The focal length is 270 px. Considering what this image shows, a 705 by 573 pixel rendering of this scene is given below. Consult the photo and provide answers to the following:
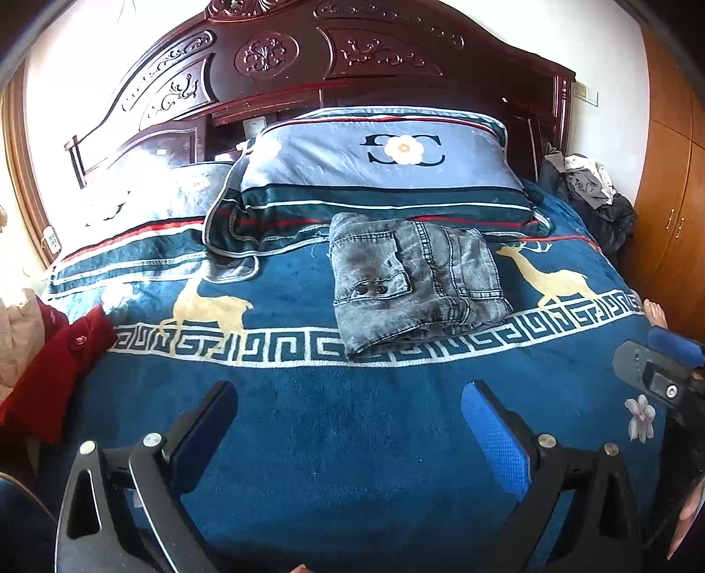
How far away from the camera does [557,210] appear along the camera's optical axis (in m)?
0.53

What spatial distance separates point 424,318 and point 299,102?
732 mm

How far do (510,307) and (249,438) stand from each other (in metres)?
0.34

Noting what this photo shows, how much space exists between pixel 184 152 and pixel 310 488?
92.8cm

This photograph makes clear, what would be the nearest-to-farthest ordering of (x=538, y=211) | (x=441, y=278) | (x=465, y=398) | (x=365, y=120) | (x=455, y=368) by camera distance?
(x=465, y=398) < (x=455, y=368) < (x=441, y=278) < (x=538, y=211) < (x=365, y=120)

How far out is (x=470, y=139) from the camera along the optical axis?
0.51 m

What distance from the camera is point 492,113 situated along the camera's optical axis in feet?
1.93

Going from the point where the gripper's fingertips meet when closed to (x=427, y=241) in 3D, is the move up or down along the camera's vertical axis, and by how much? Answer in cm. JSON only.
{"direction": "up", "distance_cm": 11.8}

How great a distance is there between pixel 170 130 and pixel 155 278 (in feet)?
1.97

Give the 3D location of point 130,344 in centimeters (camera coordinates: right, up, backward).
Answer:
(-33.9, -6.8, -31.7)

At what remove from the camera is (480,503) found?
0.540 feet

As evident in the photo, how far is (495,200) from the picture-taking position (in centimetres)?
46.8

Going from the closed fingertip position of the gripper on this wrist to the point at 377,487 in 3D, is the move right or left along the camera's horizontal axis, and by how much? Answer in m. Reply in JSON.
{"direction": "right", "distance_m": 0.025}

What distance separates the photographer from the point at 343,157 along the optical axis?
51.5cm

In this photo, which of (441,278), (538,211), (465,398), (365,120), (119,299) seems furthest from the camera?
(365,120)

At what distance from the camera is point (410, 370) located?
0.28m

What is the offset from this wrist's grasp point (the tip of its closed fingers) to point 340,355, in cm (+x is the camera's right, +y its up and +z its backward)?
(-0.9, -2.7, -17.6)

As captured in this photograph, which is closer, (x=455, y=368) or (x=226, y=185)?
(x=455, y=368)

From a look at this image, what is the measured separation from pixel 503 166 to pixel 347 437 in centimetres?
63.1

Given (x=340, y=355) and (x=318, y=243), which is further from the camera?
(x=318, y=243)

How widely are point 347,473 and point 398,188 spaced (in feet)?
1.63

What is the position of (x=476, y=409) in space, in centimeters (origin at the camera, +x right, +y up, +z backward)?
(5.1, -4.3, -9.3)

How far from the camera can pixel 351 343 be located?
0.28 metres

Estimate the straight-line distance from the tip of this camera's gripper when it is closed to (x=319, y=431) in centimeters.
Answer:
14.0

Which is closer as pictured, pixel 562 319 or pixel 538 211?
pixel 562 319

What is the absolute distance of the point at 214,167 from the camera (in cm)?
52.7

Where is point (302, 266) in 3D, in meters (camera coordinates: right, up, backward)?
(-0.075, 0.058, -0.439)
